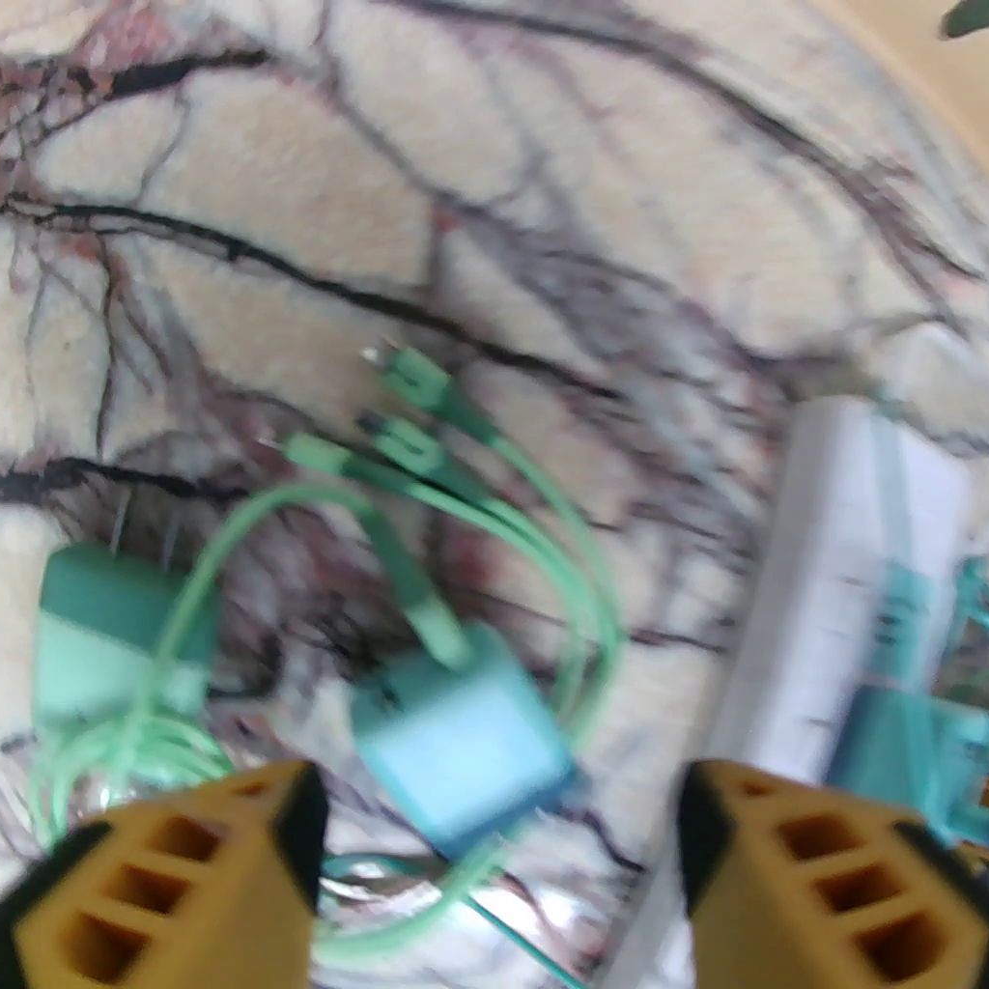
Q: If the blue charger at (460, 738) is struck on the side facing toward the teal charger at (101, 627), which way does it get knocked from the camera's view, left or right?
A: right
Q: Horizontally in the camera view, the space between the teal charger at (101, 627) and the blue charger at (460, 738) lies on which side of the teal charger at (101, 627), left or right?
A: right
